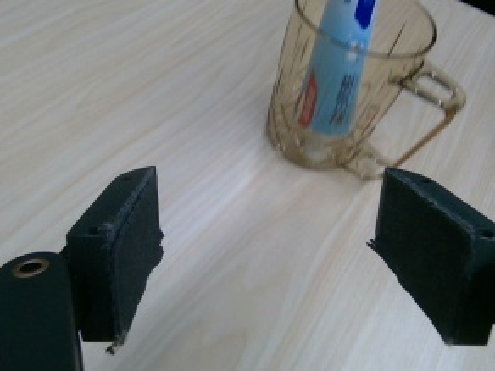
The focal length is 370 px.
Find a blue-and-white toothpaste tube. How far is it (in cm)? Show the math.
Pixel: (331, 88)
Edges: (313, 54), (362, 65)
Span in the image = √((362 − 313)² + (65 − 54)²) = 50 px
Physical span ≈ 2.5 cm
Depth = focal length × physical span ÷ span in the image = 370 × 2.5 ÷ 50 = 18.5 cm
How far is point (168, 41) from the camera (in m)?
0.319
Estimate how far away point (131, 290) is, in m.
0.078
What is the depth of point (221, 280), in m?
0.203
